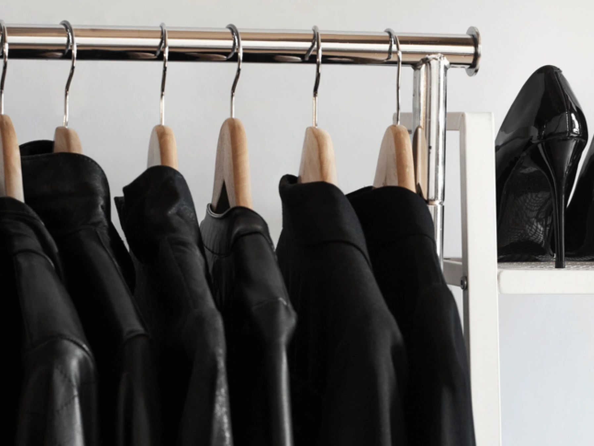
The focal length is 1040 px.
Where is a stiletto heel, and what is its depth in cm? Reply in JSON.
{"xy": [537, 169], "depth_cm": 113.0}
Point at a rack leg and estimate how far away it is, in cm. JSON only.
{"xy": [431, 136], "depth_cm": 100.5}
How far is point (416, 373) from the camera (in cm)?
81.3
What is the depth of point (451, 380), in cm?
79.1
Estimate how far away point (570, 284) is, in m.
0.994
